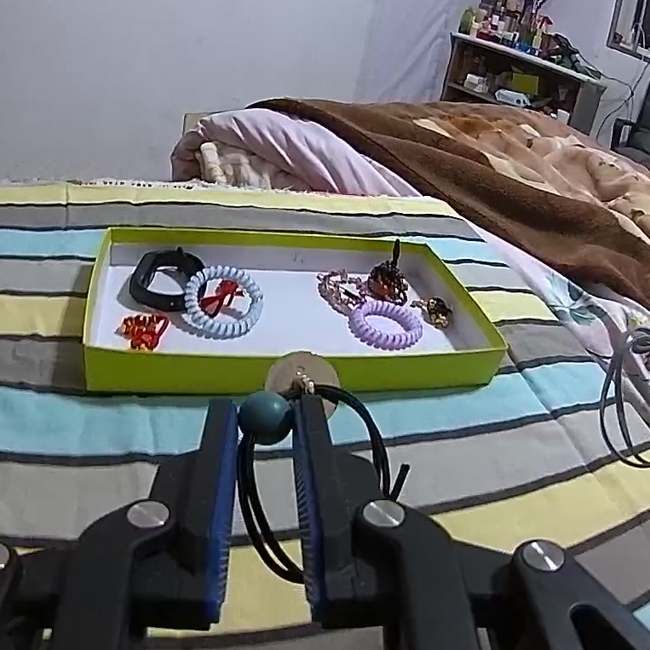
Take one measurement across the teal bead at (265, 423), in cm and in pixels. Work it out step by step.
Physical size ≈ 1.3 cm
Endpoints: (265, 391), (265, 445)
Apparent size = 445 - 391 = 54 px
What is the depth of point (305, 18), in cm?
164.2
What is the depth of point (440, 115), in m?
1.056
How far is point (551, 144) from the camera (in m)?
1.208
